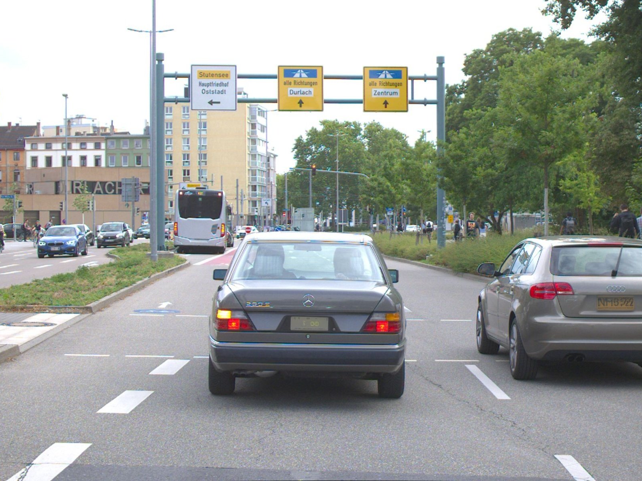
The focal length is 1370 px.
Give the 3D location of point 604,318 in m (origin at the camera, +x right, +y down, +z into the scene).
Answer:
(2.61, 0.71, 12.61)

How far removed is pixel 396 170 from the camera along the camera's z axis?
73.2 meters

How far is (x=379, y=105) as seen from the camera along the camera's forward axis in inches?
2060

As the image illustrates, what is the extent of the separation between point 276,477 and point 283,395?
3.70 meters

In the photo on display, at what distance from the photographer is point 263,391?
12.2 meters

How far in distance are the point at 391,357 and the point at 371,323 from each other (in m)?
0.30

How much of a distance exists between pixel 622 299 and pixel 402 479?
508 centimetres

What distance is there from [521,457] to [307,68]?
144 feet

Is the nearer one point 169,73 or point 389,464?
point 389,464

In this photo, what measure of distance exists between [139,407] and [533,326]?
14.3ft

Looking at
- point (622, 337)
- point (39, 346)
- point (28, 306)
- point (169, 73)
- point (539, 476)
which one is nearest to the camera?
point (539, 476)

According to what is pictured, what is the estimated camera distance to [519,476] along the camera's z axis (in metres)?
8.41

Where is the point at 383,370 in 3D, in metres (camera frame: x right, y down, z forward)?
(0.48, 0.99, 10.52)

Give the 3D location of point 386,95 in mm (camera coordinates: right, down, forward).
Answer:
(2503, -5498, 52366)

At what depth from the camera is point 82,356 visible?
49.1 ft

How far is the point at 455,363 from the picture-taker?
49.5 feet

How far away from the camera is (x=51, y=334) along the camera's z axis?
17.0 meters

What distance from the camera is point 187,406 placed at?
11.0 meters

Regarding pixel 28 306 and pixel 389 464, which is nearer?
pixel 389 464

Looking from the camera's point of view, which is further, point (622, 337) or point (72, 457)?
point (622, 337)

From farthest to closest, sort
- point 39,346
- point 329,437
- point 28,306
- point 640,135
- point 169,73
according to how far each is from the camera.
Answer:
point 640,135, point 169,73, point 28,306, point 39,346, point 329,437

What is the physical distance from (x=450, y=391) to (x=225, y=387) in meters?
2.36

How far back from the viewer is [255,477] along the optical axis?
26.5 feet
